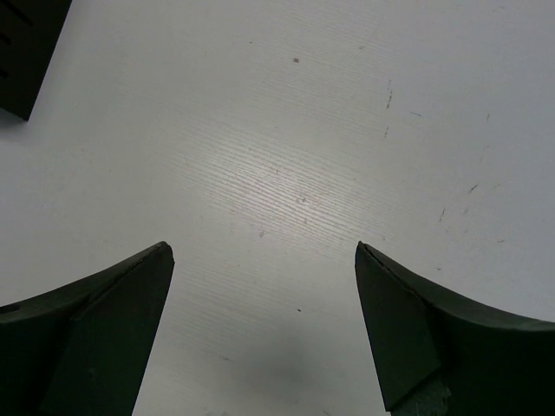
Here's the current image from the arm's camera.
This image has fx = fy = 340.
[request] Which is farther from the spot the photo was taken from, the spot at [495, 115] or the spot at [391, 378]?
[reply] The spot at [495, 115].
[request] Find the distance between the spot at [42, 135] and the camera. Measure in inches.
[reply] 14.9 inches.
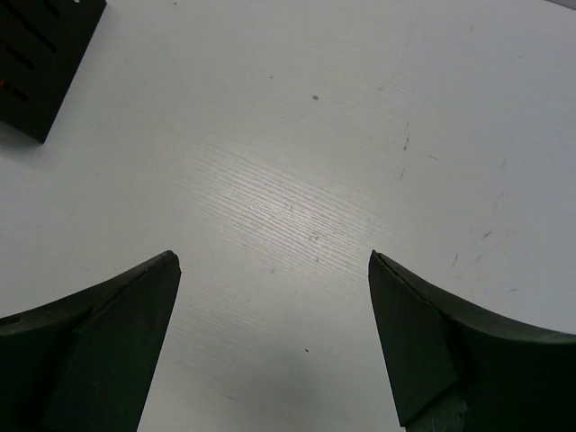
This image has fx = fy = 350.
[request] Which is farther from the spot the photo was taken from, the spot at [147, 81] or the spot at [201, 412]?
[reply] The spot at [147, 81].
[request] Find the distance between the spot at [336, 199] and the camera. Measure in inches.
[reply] 14.7 inches.
